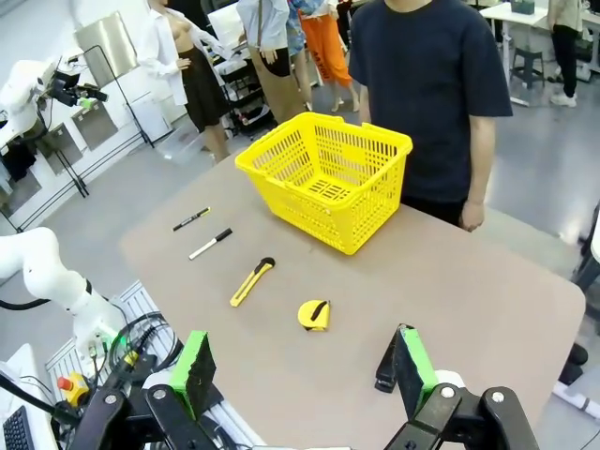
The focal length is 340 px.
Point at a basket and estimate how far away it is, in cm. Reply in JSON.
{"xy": [328, 175], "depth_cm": 95.0}
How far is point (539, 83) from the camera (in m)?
2.823
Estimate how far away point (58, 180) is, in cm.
351.0
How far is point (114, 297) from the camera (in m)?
1.044
